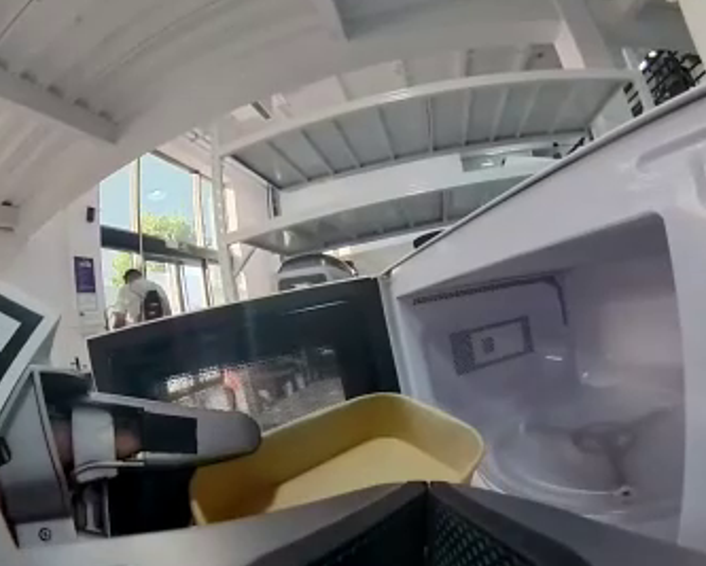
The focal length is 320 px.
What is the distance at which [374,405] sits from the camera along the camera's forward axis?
0.23 meters

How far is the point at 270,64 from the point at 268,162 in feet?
2.95

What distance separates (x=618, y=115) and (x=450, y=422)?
6.732ft

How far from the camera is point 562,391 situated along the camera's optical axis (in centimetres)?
36.3

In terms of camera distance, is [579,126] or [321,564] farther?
[579,126]

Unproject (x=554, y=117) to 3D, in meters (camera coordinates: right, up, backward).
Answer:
(0.986, 0.909, -1.392)

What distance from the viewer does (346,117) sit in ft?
4.49

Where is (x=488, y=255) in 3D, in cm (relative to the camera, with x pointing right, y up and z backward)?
(7.7, 1.8, -17.3)

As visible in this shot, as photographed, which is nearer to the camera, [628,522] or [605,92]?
[628,522]

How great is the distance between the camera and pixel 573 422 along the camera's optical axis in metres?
0.26

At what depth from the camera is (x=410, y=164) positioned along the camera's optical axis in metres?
1.88

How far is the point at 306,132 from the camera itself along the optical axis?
1439 millimetres

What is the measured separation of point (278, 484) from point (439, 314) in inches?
9.74

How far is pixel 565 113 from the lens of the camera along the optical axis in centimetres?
133.4

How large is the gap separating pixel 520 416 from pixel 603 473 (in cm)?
16.2

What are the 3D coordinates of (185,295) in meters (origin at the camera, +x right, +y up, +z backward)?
(-2.919, -0.159, -5.533)

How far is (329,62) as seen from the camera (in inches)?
77.61

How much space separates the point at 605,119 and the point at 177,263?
5.98 metres

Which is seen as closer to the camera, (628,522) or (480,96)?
(628,522)

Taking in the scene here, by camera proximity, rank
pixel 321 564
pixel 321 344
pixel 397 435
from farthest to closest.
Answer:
1. pixel 321 344
2. pixel 397 435
3. pixel 321 564

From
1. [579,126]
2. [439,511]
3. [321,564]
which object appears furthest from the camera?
[579,126]

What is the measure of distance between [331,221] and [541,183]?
4.251ft

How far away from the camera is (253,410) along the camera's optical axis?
0.34 metres
